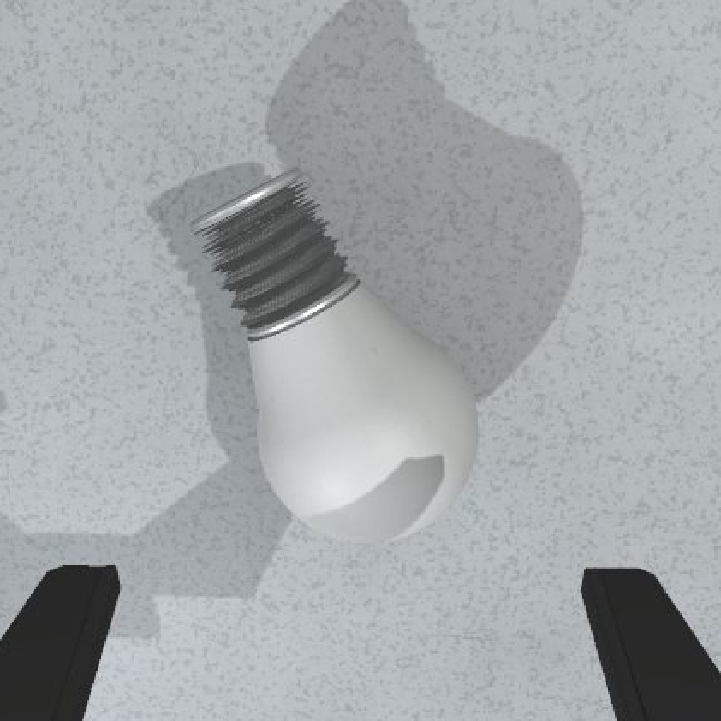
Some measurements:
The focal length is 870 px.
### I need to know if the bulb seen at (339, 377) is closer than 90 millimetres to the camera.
no

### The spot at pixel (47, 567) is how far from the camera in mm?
224 millimetres

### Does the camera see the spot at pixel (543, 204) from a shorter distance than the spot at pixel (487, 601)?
yes

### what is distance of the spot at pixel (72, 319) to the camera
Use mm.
204 millimetres

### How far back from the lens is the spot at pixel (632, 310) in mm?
197 millimetres

